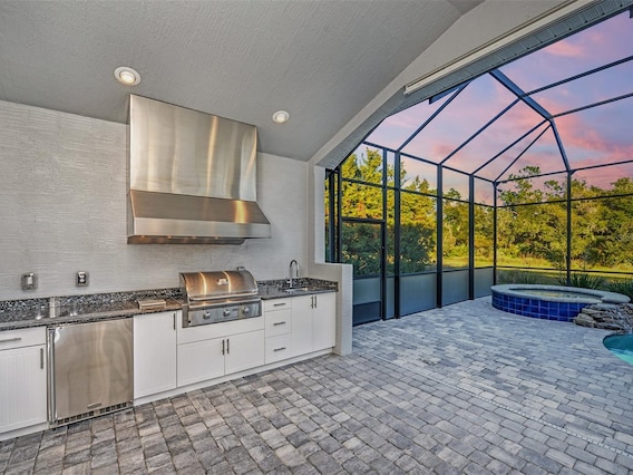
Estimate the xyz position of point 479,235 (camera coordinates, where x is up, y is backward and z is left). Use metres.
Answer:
(0.05, -8.63, -4.41)

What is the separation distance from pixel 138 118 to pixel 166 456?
2.91 m

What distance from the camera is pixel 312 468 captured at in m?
2.04

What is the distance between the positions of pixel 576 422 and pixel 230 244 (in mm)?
3818

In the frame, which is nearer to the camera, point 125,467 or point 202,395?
point 125,467

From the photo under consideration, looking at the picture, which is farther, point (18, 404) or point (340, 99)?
point (340, 99)

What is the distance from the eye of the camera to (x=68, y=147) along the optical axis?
2945 mm

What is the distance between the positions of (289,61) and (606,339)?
634 centimetres

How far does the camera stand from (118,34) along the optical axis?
7.90ft

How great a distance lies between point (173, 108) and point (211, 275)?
1.81 metres

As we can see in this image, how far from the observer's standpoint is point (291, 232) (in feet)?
15.1

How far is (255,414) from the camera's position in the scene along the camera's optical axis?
8.83 ft

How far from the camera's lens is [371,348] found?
14.6ft

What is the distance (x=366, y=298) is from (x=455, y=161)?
160 inches

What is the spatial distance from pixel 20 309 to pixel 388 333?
15.4ft

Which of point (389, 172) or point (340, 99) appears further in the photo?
point (389, 172)

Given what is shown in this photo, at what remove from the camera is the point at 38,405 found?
7.54 ft

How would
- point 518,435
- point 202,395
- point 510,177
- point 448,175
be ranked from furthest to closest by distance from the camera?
point 510,177 > point 448,175 > point 202,395 > point 518,435

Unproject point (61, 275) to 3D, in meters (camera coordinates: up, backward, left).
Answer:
(-0.37, -2.89, 2.49)

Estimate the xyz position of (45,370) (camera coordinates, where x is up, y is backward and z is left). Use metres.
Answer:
(-1.04, -2.32, 2.13)

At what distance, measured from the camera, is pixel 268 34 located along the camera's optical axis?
8.92ft

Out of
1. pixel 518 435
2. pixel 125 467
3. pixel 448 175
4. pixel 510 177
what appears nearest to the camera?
pixel 125 467

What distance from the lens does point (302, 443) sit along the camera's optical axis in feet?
7.57
